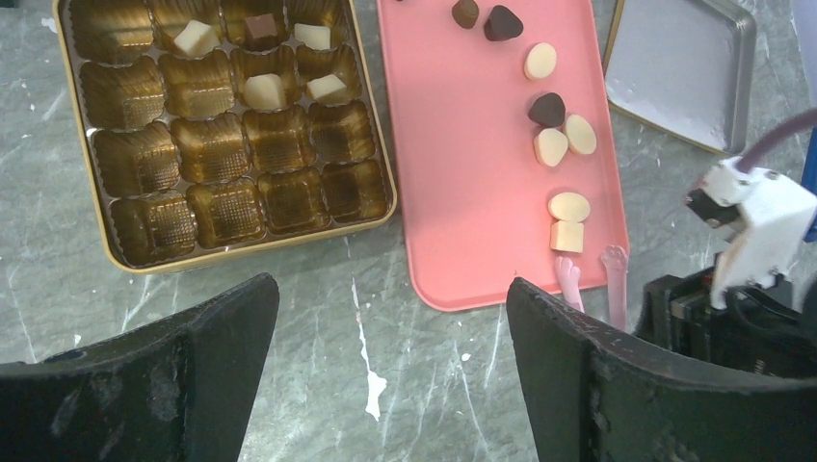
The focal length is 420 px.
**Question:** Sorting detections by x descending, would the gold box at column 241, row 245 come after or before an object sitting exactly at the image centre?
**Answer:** after

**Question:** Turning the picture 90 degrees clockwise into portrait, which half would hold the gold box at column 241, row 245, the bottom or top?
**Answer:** top

